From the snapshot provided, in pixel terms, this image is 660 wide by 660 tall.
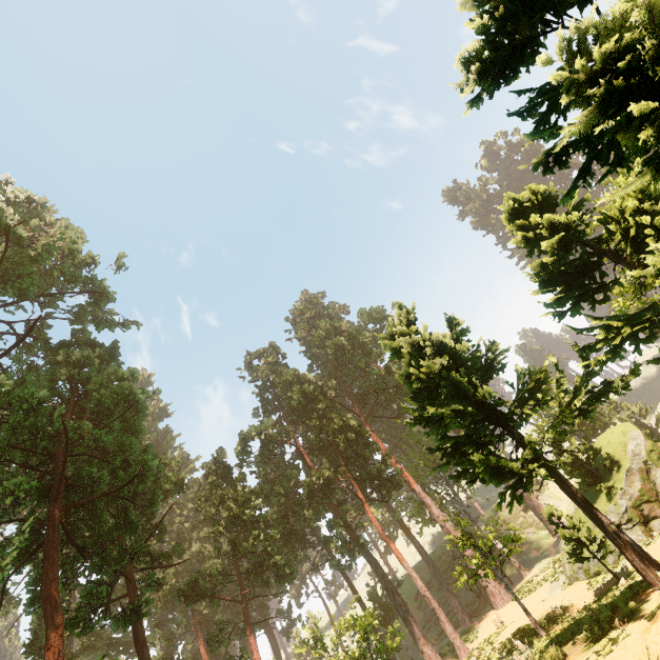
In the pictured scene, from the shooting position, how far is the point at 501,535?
1871 inches

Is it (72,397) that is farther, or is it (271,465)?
(271,465)

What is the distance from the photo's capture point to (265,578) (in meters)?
28.1

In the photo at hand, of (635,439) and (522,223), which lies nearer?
(522,223)

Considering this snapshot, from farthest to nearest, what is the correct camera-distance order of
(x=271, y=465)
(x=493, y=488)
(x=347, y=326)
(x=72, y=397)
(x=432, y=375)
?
1. (x=493, y=488)
2. (x=347, y=326)
3. (x=271, y=465)
4. (x=72, y=397)
5. (x=432, y=375)

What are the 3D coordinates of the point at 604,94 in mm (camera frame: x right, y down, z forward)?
(1632, -1398, 1987)

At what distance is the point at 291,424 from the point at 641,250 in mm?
35920

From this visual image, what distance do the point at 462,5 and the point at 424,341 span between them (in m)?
9.94

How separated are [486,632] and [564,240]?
27.4 m

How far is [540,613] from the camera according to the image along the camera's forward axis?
18312mm

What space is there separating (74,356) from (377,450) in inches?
1018

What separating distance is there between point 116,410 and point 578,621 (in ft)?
83.7

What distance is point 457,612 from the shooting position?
32993 millimetres

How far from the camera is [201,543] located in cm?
4488

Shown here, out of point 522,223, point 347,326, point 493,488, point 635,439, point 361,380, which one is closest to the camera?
point 522,223

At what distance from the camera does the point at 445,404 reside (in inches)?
530

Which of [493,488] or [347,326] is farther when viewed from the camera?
[493,488]

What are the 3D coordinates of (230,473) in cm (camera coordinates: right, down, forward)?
(-958, 1377, 3245)

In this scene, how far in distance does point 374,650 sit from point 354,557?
30.6 feet

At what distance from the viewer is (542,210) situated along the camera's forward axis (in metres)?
9.75

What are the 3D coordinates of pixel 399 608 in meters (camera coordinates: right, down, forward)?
(5.29, 21.13, 25.50)

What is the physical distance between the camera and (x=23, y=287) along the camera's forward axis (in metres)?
22.6

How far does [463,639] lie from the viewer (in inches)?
961
